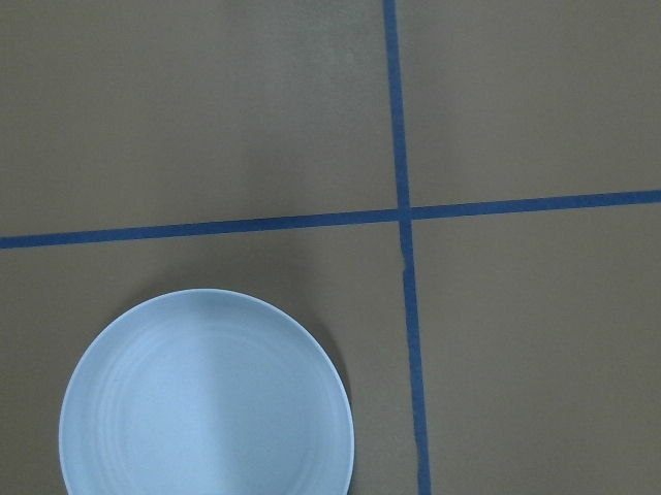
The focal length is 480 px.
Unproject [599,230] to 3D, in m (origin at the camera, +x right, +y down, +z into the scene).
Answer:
(0.212, -0.012, 0.378)

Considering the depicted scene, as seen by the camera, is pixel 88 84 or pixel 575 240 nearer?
pixel 575 240

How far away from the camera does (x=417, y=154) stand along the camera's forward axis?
38.9cm

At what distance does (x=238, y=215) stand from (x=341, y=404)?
6.82 inches

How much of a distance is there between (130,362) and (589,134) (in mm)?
412

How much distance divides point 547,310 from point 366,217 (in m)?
0.16

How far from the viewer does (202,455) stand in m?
0.39

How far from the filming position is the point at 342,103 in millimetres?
395

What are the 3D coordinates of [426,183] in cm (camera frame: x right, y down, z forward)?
(7.6, -5.1, 38.8)

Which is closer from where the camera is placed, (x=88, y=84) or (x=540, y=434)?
(x=540, y=434)

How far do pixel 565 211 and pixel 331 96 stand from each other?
211 millimetres

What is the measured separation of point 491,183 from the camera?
38.5 centimetres

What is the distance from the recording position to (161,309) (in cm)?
37.8

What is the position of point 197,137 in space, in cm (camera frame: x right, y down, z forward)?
(-11.2, -9.1, 40.1)

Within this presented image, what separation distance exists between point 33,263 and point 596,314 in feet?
1.52

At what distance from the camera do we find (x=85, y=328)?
1.318 ft

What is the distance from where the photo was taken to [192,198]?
399mm

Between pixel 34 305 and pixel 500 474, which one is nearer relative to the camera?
pixel 500 474

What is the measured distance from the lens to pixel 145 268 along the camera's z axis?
401mm

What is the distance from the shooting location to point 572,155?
0.38m

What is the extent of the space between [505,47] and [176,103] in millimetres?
277
